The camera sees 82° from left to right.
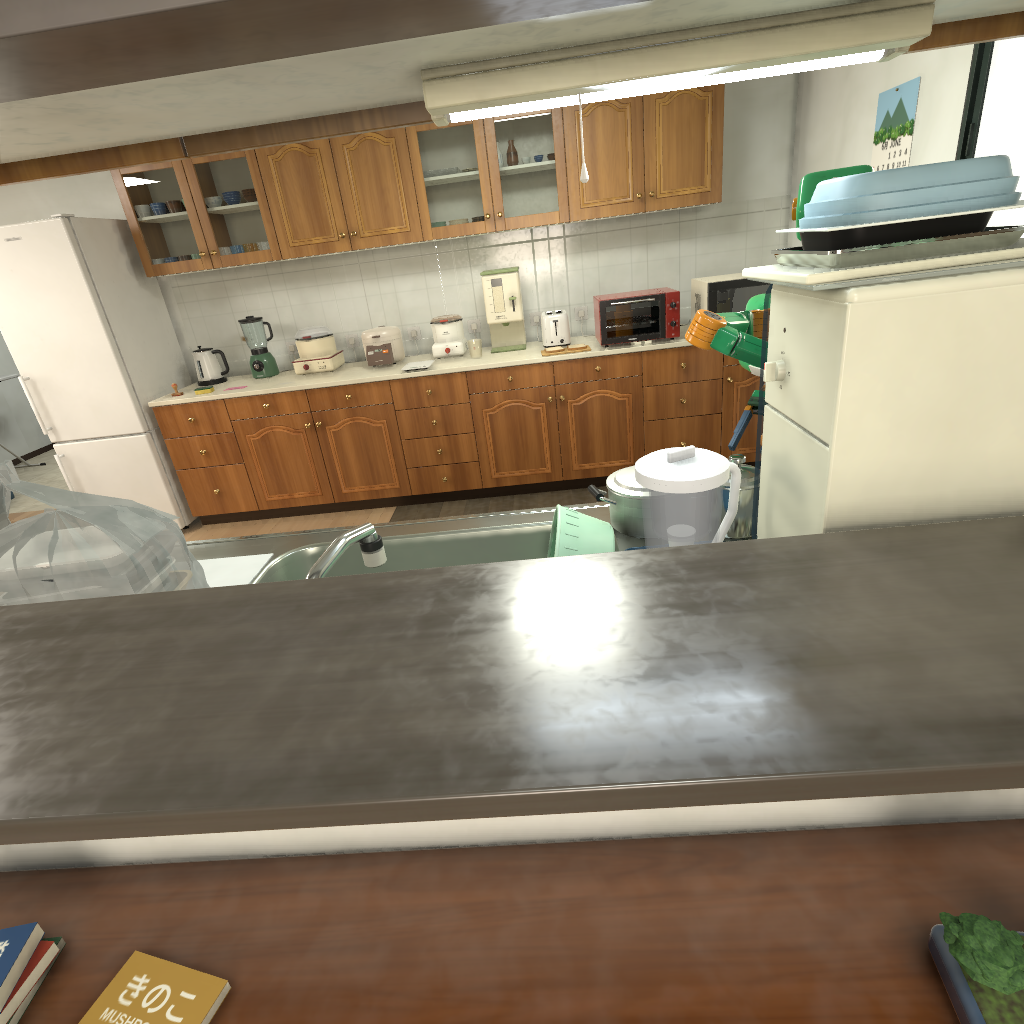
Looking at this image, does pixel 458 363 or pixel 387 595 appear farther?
pixel 458 363

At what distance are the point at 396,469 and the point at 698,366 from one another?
187.6 centimetres

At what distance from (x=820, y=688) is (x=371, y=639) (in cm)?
47.6

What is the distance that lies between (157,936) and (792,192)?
4.22 m

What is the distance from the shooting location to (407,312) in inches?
151.50

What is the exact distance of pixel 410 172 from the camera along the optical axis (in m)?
3.25

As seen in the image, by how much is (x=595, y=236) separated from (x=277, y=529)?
2.68 m

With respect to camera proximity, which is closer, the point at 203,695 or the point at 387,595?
the point at 203,695

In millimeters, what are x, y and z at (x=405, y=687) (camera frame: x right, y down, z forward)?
(-111, 182, 613)

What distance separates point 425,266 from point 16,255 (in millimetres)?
2171

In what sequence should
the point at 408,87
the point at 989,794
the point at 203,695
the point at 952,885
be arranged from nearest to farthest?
the point at 203,695 < the point at 952,885 < the point at 989,794 < the point at 408,87

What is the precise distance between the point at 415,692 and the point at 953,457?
2.427ft

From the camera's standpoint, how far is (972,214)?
721 millimetres

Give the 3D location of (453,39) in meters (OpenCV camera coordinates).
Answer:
(-0.067, -0.538, 0.672)

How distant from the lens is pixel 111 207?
3645mm

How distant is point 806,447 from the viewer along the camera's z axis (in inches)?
33.30

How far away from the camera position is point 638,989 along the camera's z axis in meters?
0.64

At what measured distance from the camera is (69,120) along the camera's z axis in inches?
31.02

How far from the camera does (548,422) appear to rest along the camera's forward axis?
11.446 feet

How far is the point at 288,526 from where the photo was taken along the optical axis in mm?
3725

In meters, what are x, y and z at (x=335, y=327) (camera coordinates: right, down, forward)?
(-1.166, -1.219, 3.901)

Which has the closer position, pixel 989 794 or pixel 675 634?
pixel 675 634

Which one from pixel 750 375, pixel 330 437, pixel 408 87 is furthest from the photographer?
pixel 330 437
